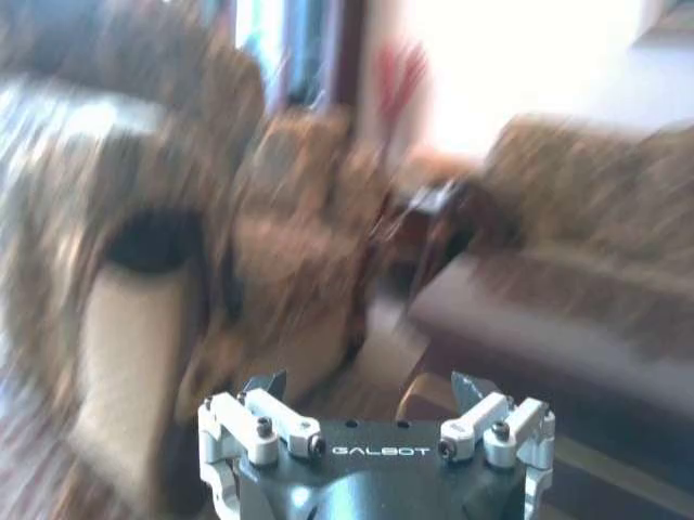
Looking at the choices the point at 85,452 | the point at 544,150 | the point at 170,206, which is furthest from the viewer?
the point at 544,150

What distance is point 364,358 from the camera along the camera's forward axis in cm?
156.7

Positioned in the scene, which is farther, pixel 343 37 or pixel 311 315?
pixel 343 37

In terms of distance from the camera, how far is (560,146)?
6.559 feet

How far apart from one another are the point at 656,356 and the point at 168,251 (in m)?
0.831

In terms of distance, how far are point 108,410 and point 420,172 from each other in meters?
1.807

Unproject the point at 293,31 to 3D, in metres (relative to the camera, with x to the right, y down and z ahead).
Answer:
(-0.423, -1.292, 2.645)

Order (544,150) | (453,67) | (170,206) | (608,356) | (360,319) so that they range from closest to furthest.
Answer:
(608,356)
(170,206)
(360,319)
(544,150)
(453,67)

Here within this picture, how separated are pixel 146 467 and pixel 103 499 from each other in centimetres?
19.3

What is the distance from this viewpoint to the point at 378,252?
4.674ft

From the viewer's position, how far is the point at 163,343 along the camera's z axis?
0.703 metres

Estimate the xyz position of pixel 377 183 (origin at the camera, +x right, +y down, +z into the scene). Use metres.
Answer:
(0.108, -0.223, 1.350)

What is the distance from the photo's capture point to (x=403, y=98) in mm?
2602

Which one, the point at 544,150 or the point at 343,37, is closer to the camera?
the point at 544,150

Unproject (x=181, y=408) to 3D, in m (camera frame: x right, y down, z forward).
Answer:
(-0.339, 0.225, 0.708)

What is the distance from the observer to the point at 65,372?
22.02 inches

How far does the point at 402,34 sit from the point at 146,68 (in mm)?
2043

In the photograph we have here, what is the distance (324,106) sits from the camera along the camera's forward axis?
2.533 metres

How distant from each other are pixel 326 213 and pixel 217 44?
2.144 feet

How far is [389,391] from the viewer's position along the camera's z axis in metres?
1.407

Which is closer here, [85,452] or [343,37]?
[85,452]

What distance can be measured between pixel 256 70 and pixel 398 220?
895 mm

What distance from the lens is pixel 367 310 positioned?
4.756 feet
